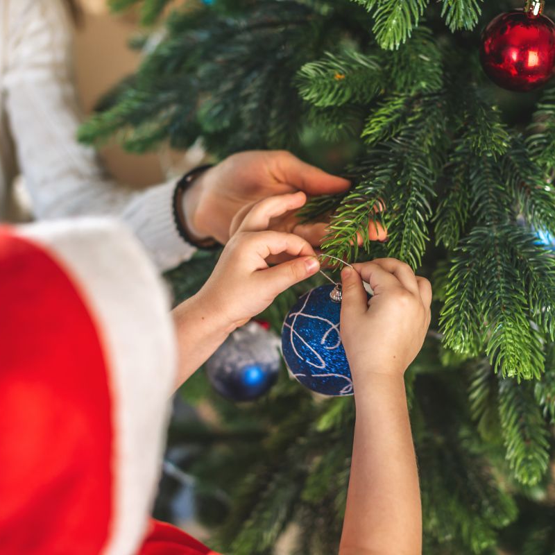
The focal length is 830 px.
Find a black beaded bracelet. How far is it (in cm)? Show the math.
Position in the image: (177, 209)
Opposite edges: (185, 174), (195, 247)
Apparent span = √((195 − 185)² + (247 − 174)²) = 74 px
Actual span ≈ 7.0 cm
Distance from the camera = focal length × actual span / apparent span = 830 × 7.0 / 74 = 78.5 cm
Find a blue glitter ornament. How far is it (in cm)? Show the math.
Position in the image: (316, 343)
Opposite edges: (307, 292), (327, 395)
Apparent span = √((327 − 307)² + (395 − 292)²) = 105 px
Actual span ≈ 7.5 cm
Distance from the camera = focal length × actual span / apparent span = 830 × 7.5 / 105 = 59.3 cm
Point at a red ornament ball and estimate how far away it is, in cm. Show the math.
Position in the image: (521, 49)
Opposite edges: (500, 86), (540, 3)
Apparent span = √((540 − 500)² + (86 − 3)²) = 92 px
Actual span ≈ 6.3 cm
Distance from the camera = focal length × actual span / apparent span = 830 × 6.3 / 92 = 56.8 cm
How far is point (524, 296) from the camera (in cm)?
56.9
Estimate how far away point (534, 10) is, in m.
0.573
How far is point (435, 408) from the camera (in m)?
0.768
